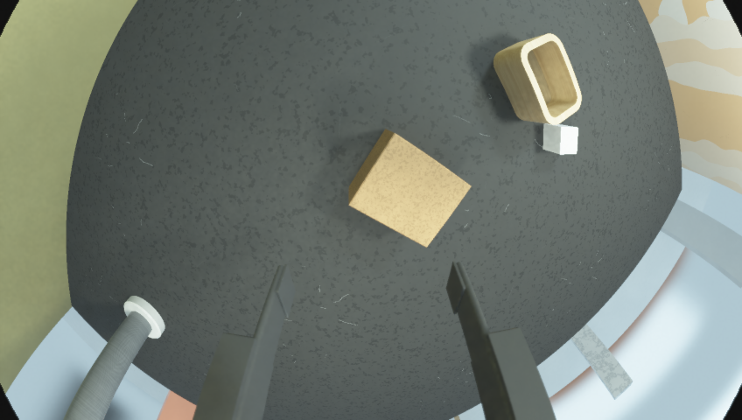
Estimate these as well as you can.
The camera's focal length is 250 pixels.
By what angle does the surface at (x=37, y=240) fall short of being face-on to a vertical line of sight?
Approximately 90°
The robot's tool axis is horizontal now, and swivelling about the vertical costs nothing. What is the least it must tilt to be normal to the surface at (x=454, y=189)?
Approximately 90°
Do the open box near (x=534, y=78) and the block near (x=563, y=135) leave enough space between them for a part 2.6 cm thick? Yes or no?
No
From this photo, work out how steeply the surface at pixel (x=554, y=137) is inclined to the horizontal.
Approximately 90°
